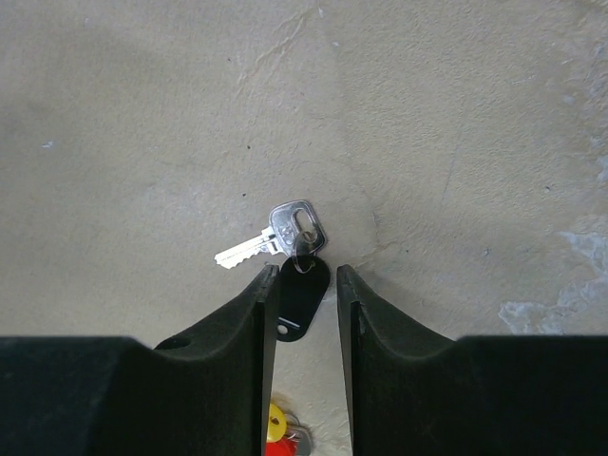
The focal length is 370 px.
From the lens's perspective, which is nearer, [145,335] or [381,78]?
[381,78]

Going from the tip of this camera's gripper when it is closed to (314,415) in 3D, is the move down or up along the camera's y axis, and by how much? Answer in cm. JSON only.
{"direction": "down", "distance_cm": 7.9}

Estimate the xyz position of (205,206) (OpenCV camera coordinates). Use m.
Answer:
(-0.047, -0.012, 0.167)

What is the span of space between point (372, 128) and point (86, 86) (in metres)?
0.124

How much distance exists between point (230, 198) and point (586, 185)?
5.48 inches

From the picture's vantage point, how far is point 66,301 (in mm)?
201

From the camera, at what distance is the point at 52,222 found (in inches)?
7.33

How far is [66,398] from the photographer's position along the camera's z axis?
0.102 feet

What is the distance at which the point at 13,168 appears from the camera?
180mm

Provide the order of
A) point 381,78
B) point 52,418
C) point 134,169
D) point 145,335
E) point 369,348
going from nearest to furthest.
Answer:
point 52,418 → point 369,348 → point 381,78 → point 134,169 → point 145,335

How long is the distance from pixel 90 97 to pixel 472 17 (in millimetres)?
156

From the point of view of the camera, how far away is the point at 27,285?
0.203m

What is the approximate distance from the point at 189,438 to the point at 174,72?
0.143 meters

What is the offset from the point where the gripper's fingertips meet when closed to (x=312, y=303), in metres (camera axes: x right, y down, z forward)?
(0.002, 0.016, 0.020)

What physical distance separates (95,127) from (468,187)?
16.2cm

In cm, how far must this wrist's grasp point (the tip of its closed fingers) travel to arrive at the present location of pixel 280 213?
2.9

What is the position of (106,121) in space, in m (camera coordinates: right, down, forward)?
(-0.090, -0.049, 0.163)

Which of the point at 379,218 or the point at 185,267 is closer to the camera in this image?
the point at 379,218

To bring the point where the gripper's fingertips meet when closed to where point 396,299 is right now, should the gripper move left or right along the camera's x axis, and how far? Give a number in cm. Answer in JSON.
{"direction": "right", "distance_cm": 3.9}

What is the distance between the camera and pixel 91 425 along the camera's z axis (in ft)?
0.098

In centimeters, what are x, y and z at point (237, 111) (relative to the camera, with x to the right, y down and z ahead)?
(-2.9, -4.9, 15.1)

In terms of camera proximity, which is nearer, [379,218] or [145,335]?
[379,218]

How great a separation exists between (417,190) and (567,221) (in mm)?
57

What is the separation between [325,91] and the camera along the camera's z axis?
0.142 metres

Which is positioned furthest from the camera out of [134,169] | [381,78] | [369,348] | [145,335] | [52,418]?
[145,335]

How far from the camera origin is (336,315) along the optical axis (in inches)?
6.77

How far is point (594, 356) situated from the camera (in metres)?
0.033
